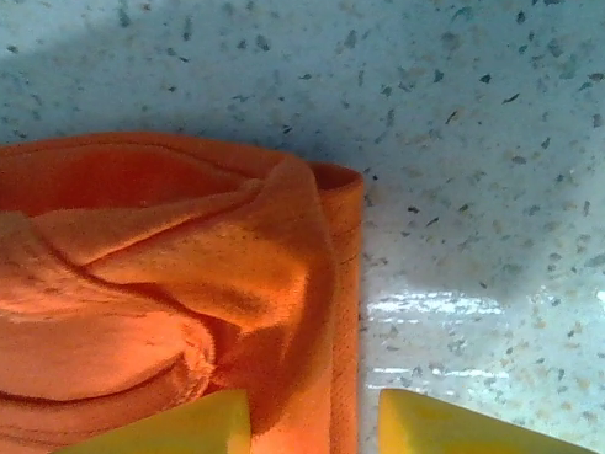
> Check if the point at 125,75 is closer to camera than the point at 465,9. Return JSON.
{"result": false}
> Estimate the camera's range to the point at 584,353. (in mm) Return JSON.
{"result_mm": 105}
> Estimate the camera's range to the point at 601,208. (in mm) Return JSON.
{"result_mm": 94}
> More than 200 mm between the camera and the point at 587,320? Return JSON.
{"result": false}
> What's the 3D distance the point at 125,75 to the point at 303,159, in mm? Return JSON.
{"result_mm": 47}
